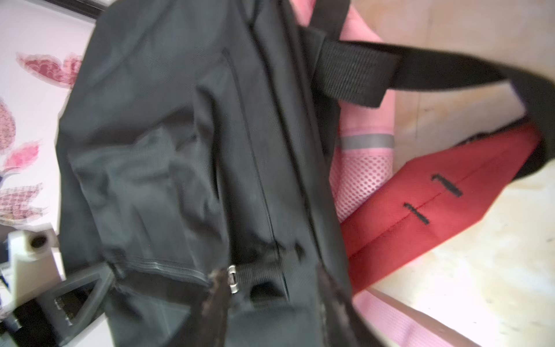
Can you tell how far point (430, 245) is from the camera?
A) 23.8 centimetres
B) 11.7 centimetres
=> B
Which object lies further away from the lens, point (456, 159) or point (389, 309)?
A) point (456, 159)
B) point (389, 309)
=> B
Depth to point (423, 243), please.
A) 12.0 centimetres
B) 7.9 centimetres
=> A
